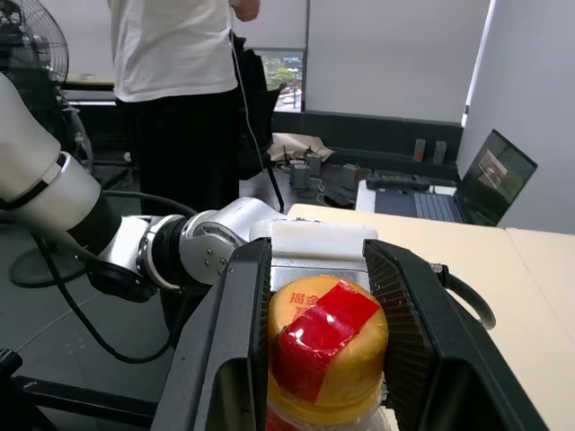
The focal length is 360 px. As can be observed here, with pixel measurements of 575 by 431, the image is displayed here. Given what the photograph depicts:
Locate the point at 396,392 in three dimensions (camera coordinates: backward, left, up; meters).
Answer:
(-0.072, -0.023, -0.036)

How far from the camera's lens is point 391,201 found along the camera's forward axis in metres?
0.933

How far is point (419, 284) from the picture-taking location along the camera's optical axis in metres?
0.073

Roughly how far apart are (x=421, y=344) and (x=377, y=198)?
909 millimetres

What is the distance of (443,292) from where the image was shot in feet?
0.232

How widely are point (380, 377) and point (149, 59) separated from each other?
3.372ft

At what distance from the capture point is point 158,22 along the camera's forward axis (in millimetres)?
899

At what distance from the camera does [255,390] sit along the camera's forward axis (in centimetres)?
6.2

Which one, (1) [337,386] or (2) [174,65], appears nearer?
(1) [337,386]

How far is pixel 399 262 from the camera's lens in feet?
0.262

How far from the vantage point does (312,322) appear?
76 millimetres

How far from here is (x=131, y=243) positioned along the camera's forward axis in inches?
11.84

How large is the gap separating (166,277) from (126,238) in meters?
0.049

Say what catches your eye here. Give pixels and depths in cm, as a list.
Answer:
- person (172, 73): 93.1 cm
- bottle (328, 345): 7.4 cm

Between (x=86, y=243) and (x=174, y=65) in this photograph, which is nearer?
(x=86, y=243)

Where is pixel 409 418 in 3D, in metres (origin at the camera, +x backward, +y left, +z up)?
(-0.067, -0.024, -0.039)

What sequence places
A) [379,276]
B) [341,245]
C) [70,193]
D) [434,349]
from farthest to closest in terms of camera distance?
[70,193] → [341,245] → [379,276] → [434,349]
